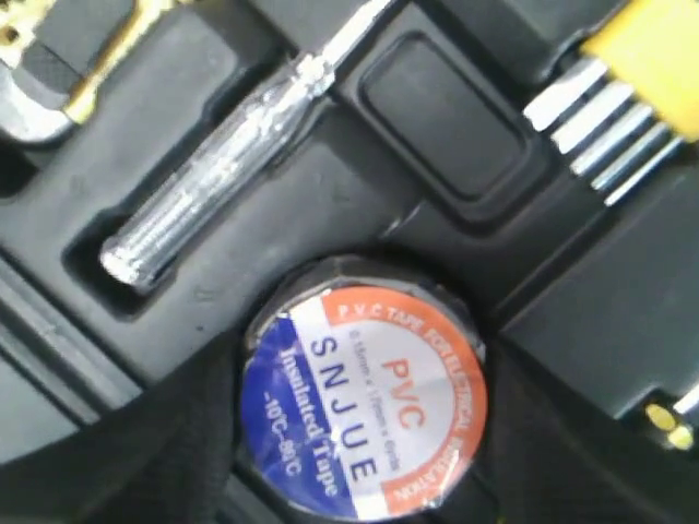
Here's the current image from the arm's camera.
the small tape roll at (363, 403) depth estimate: 107 millimeters
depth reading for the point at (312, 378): 107 millimeters
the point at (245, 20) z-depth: 118 millimeters
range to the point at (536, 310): 125 millimeters
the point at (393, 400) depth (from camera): 108 millimeters
